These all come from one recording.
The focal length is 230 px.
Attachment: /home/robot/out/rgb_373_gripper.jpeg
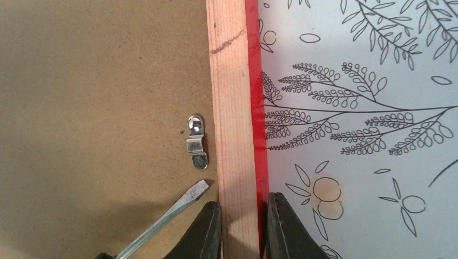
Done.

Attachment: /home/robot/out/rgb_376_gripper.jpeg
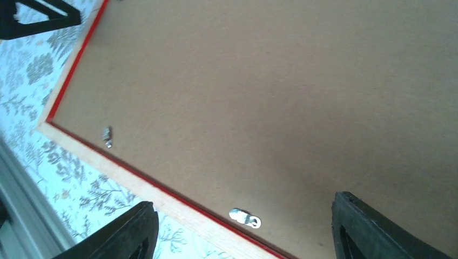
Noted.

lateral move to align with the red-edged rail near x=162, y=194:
left: 6 centimetres
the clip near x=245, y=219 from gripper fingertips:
9 centimetres
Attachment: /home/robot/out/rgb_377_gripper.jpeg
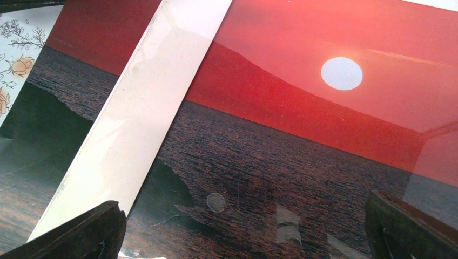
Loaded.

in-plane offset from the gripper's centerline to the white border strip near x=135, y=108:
left: 7 centimetres / up: 2 centimetres
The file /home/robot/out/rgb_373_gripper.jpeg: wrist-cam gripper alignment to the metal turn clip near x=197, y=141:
left: 2 centimetres / up: 3 centimetres
